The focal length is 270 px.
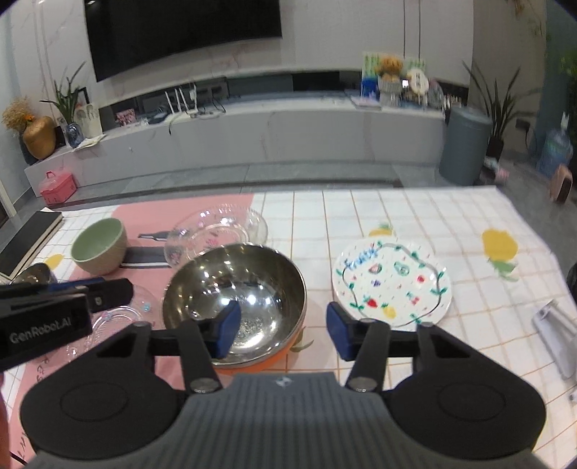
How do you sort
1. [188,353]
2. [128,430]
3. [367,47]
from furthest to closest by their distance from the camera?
[367,47] > [188,353] > [128,430]

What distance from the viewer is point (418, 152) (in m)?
1.332

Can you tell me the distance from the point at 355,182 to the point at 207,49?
44.71 inches

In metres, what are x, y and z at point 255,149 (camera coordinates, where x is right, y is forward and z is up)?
(-0.153, 1.403, 0.507)

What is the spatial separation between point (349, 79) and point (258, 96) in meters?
0.564

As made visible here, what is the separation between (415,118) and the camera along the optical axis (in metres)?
1.209

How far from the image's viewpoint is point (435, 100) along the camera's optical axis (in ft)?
4.091

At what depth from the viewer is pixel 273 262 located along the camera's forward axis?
0.823 feet

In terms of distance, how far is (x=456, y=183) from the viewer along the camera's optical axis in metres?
1.225

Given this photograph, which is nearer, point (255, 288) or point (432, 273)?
point (255, 288)

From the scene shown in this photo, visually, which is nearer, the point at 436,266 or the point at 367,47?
the point at 436,266

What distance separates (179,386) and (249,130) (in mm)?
1328

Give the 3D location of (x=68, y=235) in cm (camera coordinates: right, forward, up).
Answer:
(-44.9, 43.1, 1.6)

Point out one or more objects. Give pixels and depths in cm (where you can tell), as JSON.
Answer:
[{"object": "painted white plate", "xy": [392, 283], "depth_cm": 29.8}, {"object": "clear glass bowl", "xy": [217, 230]}, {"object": "black book", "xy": [25, 239]}, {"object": "clear plate", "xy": [115, 317]}, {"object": "green bowl", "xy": [99, 249]}, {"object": "orange-bottomed steel bowl", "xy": [234, 288], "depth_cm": 25.4}]

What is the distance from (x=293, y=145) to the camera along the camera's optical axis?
1.378m

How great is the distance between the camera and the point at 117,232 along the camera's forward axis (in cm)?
35.9

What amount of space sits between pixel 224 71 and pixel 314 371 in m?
1.609

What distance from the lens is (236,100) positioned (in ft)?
4.808
